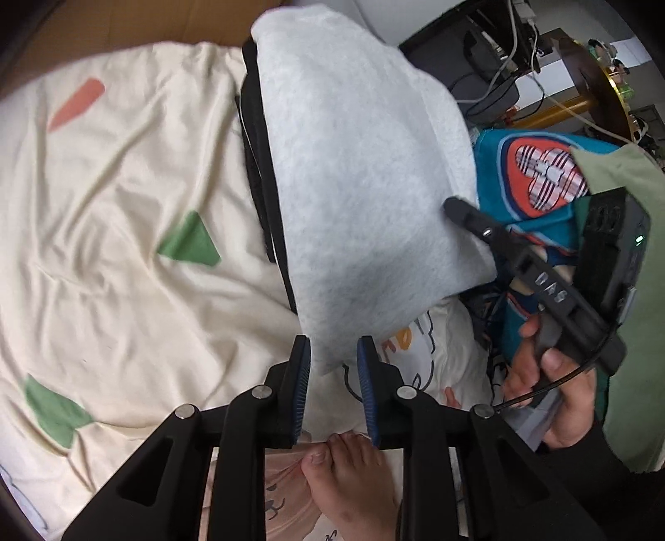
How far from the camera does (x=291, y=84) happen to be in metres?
0.147

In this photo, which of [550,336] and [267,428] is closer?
[267,428]

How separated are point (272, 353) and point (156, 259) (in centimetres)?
12.2

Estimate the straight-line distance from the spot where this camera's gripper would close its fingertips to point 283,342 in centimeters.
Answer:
10.0

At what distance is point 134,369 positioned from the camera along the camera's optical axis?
13.9 centimetres

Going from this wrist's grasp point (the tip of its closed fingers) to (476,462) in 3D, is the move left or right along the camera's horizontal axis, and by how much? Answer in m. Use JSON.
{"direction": "right", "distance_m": 0.039}

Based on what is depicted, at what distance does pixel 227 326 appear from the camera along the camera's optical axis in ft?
0.617

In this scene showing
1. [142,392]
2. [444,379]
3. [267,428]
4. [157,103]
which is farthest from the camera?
[444,379]

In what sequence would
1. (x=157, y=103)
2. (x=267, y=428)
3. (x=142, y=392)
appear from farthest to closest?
(x=157, y=103) > (x=142, y=392) > (x=267, y=428)

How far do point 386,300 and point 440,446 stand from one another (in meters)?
0.158

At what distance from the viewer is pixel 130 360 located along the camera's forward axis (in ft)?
0.454

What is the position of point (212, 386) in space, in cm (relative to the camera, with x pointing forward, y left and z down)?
(17.1, 9.5, 8.4)

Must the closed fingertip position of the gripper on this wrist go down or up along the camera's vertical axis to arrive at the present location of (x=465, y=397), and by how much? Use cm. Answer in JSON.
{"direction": "down", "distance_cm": 16.4}

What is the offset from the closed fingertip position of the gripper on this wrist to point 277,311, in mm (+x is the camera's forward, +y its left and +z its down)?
(80, 47, -7)

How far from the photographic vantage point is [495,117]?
596 mm

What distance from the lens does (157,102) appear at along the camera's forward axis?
0.571 feet

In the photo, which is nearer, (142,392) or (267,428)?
(267,428)

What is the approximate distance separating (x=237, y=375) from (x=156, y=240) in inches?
4.88

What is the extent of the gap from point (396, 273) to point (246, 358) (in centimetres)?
14.0

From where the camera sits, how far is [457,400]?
339mm

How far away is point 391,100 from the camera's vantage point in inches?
8.25

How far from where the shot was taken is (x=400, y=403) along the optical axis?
0.237ft

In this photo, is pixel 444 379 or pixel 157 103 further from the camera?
pixel 444 379

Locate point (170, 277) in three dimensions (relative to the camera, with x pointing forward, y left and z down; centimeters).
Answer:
(16.6, 12.4, 0.0)

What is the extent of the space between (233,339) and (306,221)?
0.355 ft

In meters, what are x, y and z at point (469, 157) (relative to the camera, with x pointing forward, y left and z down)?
(0.277, -0.177, -0.158)

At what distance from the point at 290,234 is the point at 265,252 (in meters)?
0.049
